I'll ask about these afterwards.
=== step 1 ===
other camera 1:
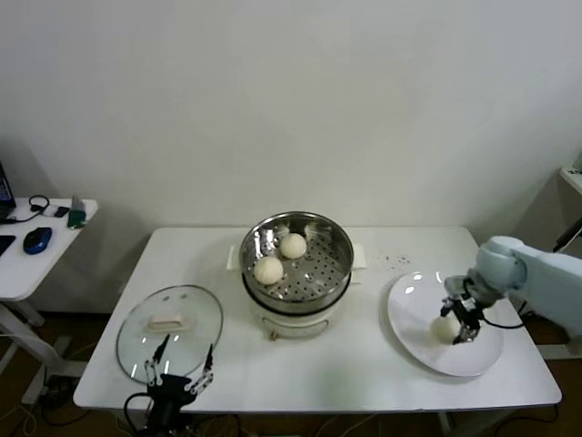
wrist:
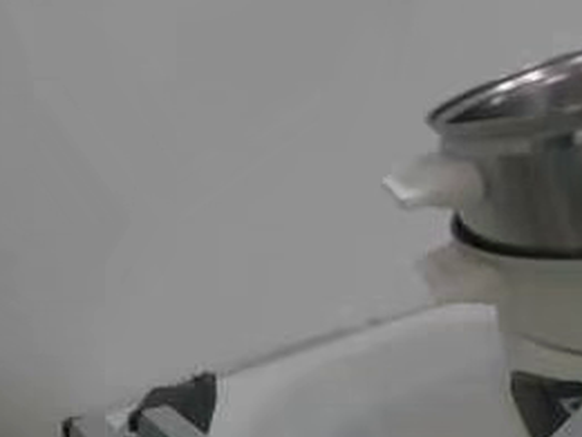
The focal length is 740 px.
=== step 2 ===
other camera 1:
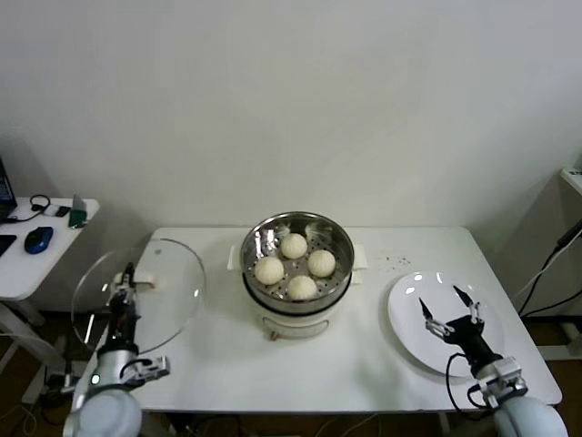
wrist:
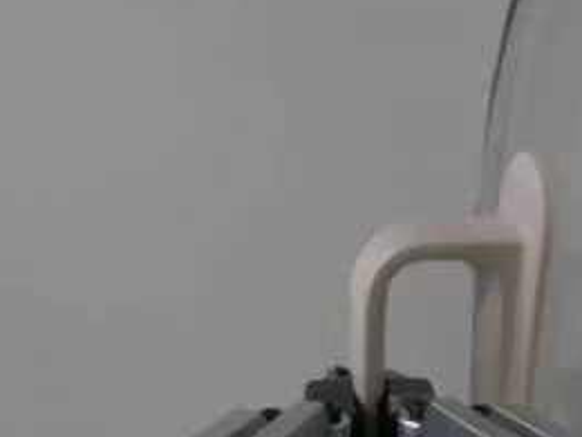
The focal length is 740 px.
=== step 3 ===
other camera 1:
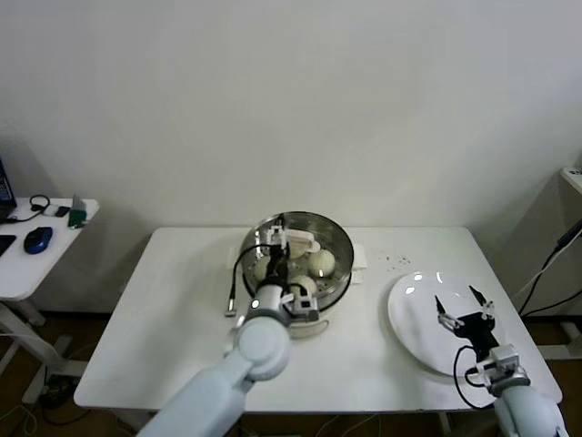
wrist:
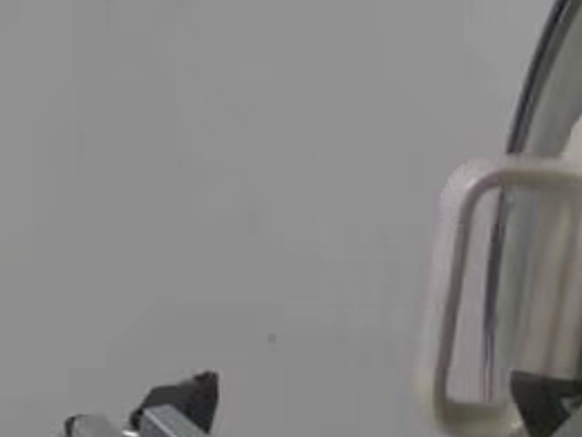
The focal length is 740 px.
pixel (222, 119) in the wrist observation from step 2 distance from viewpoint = 62 centimeters
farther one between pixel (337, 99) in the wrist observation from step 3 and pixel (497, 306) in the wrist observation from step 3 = pixel (337, 99) in the wrist observation from step 3
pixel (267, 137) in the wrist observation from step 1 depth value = 73 centimeters
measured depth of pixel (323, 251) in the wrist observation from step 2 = 65 centimeters
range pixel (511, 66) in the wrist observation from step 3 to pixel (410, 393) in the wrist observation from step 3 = 25 centimeters
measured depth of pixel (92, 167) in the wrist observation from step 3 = 51 centimeters
